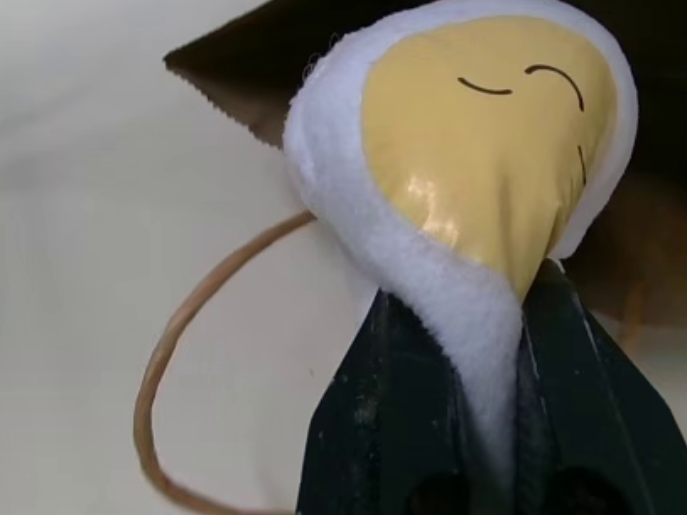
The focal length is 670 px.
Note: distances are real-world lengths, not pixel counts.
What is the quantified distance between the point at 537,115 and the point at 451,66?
0.01 metres

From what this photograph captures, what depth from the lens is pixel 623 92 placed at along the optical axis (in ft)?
0.35

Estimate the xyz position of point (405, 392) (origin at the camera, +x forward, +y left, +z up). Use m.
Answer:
(0.063, -0.006, -0.012)

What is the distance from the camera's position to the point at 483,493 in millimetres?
69

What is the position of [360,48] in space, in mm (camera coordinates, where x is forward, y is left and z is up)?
(96, -3, 31)

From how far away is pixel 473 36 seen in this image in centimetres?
9.6

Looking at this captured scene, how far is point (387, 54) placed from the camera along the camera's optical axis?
92 millimetres

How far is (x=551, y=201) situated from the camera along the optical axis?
0.08 m

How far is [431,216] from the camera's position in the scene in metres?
0.07

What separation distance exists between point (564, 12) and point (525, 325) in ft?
0.21

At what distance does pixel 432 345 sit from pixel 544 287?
1.6cm

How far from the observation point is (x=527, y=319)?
69 millimetres

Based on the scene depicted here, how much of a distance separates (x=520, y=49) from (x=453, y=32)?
10 mm

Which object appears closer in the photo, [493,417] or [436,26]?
[493,417]

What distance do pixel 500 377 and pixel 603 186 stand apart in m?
0.05

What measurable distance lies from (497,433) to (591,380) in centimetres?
1.1

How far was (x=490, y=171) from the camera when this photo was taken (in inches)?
2.98

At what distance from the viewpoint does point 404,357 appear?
66mm

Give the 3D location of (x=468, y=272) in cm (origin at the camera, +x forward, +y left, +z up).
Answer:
(6.9, -1.3, -0.2)
